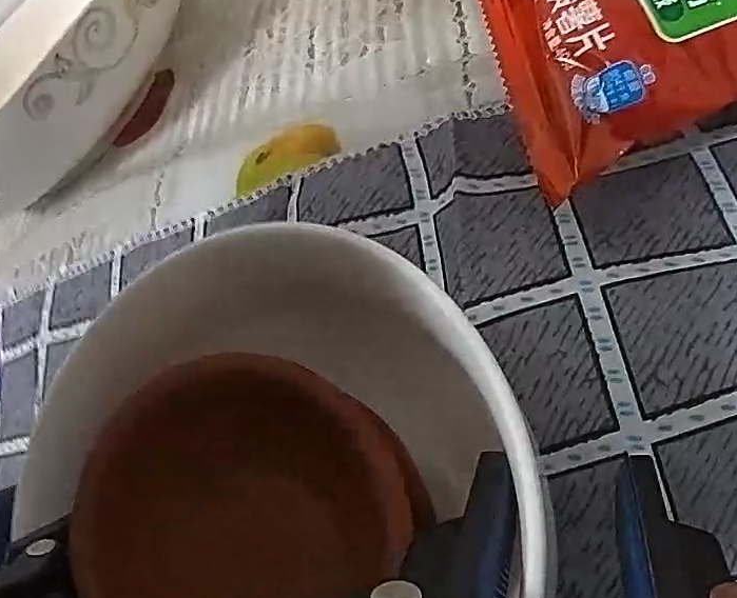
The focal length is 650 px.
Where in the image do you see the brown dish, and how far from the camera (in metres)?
[236, 497], 0.125 metres

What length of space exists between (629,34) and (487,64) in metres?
0.076

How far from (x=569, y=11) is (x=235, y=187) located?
126mm

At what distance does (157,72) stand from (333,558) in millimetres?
275

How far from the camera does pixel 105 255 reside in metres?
0.239

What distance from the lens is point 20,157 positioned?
0.246m

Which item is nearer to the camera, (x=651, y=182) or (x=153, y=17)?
(x=651, y=182)

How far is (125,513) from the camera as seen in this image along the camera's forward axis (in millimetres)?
123

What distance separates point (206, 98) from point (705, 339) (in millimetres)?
228

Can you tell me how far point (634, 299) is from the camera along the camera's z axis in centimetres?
14.1

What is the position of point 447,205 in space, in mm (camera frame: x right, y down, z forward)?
(21, -26, 178)

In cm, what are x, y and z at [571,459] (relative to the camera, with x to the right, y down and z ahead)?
(4.3, 3.5, 13.3)

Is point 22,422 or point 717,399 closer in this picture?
point 717,399

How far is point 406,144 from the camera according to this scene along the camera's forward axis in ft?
0.636

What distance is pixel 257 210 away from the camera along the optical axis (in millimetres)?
209

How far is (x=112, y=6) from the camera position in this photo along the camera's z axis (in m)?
0.235

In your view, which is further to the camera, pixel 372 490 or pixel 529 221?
pixel 529 221

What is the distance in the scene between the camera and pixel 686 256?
14.2 centimetres
